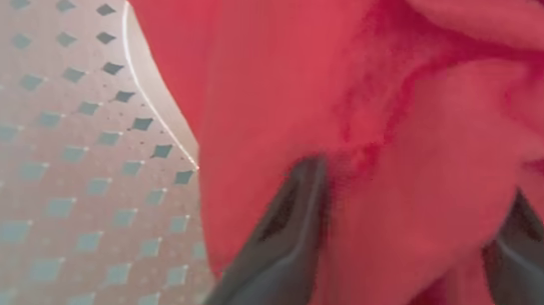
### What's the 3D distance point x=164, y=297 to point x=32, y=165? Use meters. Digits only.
0.049

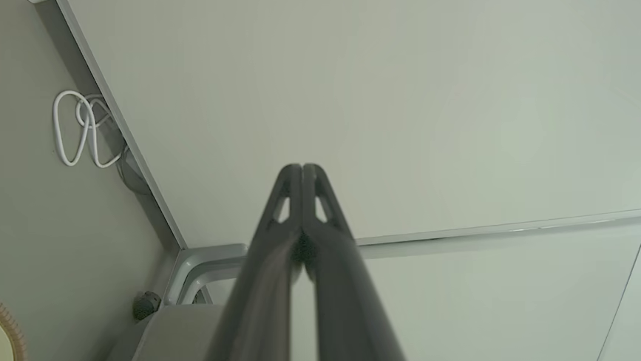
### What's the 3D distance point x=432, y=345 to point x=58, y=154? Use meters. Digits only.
1.152

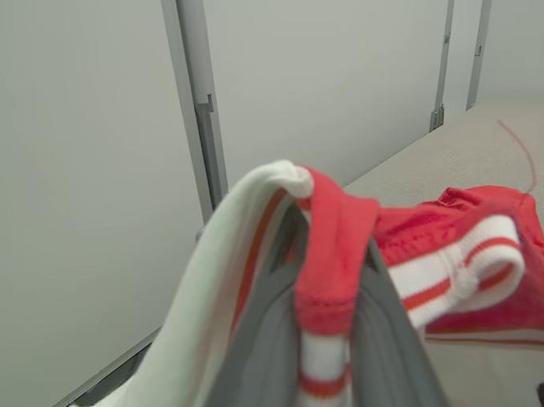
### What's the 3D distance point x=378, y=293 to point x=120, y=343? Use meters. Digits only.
0.804

